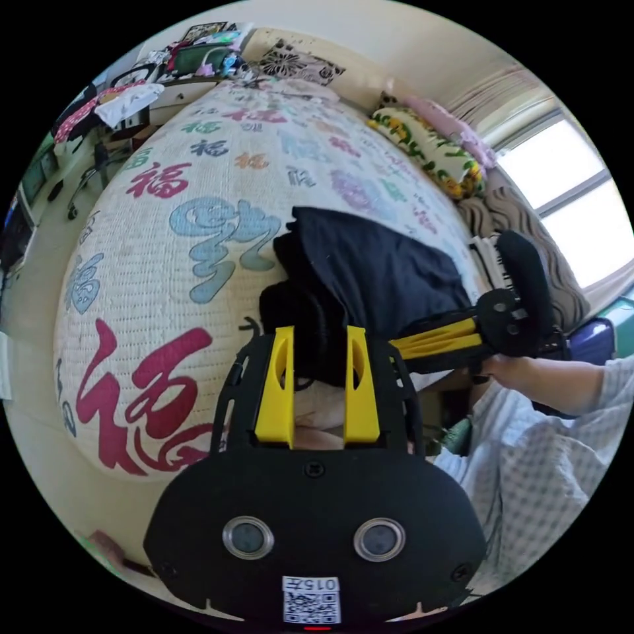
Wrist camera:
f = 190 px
Farther one, the spot at pixel (234, 204) or the spot at pixel (201, 243)?

spot at pixel (234, 204)

Looking at this photo, what's the depth of the spot at pixel (180, 347) in centimeters? Number only.

16.4

Of the spot at pixel (292, 180) and the spot at pixel (183, 203), which is a longer way from the camera?

spot at pixel (292, 180)

I'm trying to tell which is farther from the camera, the spot at pixel (420, 380) or the spot at pixel (216, 358).

spot at pixel (420, 380)

How far from the spot at pixel (234, 204) is the spot at pixel (201, 243) in centimeters? Number only.

9.7

